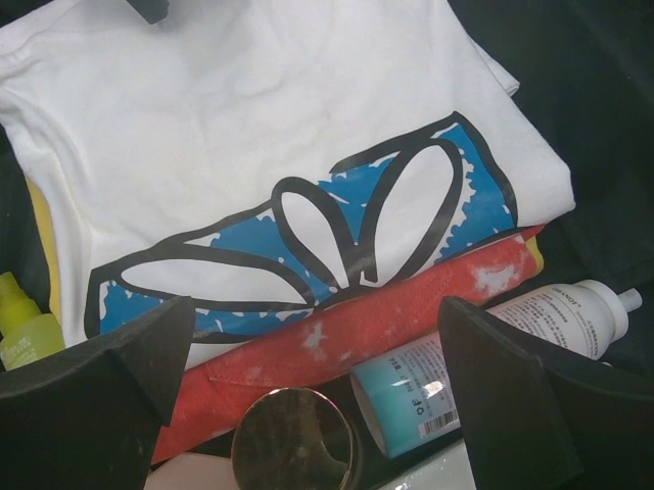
Operator: Distance from the jaw tips to the white bottle at column 570, row 313 along the approach axis?
Robot: About 28 mm along the axis.
Operator: Where's the white bottle at column 570, row 313 relative to the claw, left or right?
Robot: Right!
